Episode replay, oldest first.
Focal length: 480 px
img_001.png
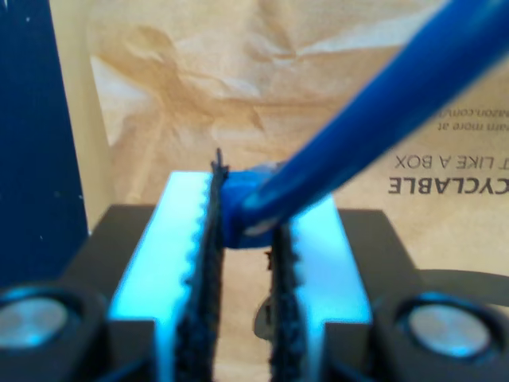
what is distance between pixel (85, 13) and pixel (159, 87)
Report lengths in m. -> around 0.060 meters
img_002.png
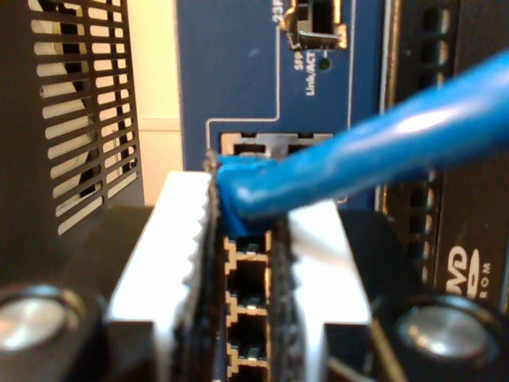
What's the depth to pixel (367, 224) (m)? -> around 0.091 meters
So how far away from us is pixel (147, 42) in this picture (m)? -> around 2.085 meters
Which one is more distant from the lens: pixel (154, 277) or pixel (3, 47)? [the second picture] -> pixel (3, 47)
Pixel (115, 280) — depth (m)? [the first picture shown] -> around 0.074 meters
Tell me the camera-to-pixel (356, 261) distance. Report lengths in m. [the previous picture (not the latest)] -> around 0.080 meters
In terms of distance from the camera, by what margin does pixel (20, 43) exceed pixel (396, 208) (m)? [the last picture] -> around 0.217 meters
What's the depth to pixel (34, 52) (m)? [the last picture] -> around 0.336 meters
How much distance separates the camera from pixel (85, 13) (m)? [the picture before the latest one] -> around 0.280 meters
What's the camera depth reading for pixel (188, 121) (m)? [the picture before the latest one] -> around 0.286 meters
